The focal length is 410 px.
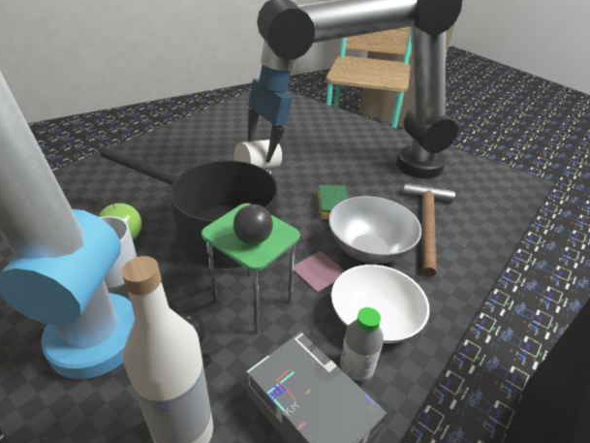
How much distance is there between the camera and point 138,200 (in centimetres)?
91.8

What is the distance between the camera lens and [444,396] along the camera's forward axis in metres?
1.350

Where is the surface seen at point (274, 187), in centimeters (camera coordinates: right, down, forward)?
(-4.0, -6.6, 79.9)

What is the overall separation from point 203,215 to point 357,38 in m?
1.984

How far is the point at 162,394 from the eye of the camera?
0.407 meters

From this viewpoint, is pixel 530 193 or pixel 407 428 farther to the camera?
pixel 530 193

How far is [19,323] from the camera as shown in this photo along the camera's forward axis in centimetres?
65.2

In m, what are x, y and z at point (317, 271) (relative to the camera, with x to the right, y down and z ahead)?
(0.041, 0.093, 0.767)

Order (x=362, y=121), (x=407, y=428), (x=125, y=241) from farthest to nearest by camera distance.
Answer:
1. (x=362, y=121)
2. (x=125, y=241)
3. (x=407, y=428)

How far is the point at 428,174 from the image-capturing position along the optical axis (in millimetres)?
1023

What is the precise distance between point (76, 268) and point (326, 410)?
349mm

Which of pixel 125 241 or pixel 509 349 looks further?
pixel 509 349

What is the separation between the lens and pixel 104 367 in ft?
1.909

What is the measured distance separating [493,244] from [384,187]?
27.0 cm

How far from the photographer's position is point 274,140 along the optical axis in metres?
0.857

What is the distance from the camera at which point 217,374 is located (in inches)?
23.70

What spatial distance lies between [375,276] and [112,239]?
1.427ft
